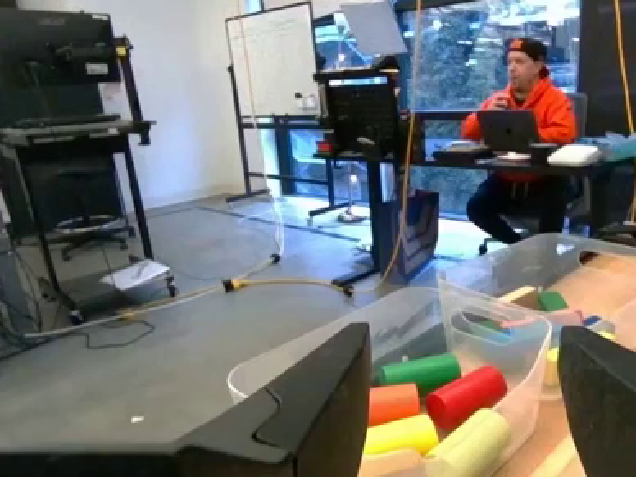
Query: The spot at column 74, row 136 closer than the spot at column 441, row 394?
[A] Yes
[B] No
Result: B
Query: Any idea how far the spot at column 130, row 128 is from the spot at column 441, row 394?
[A] 5.2 ft
[B] 25.2 ft
[C] 14.9 ft
[D] 8.8 ft
Result: D
Query: Camera-to-spot at column 130, row 128 range?
[A] 9.1 ft
[B] 33.8 ft
[C] 17.5 ft
[D] 65.1 ft
Result: A
Query: Quick one: depth of the spot at column 600, row 323?
[A] 0.4 ft
[B] 1.4 ft
[C] 0.7 ft
[D] 0.2 ft
Result: B
